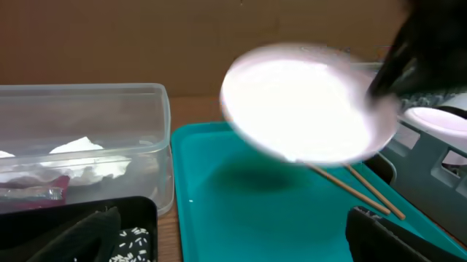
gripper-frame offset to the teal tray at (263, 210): 3.8 centimetres right, 15.7 centimetres down and 16.2 centimetres forward.
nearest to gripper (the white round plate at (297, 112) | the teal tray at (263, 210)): The white round plate.
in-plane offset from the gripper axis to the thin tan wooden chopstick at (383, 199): 21.5 centimetres right and 16.5 centimetres down.
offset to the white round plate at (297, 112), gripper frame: 7.0 centimetres right, 2.5 centimetres down and 17.8 centimetres forward.
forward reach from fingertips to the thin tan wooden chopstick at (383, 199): 19.1 centimetres.
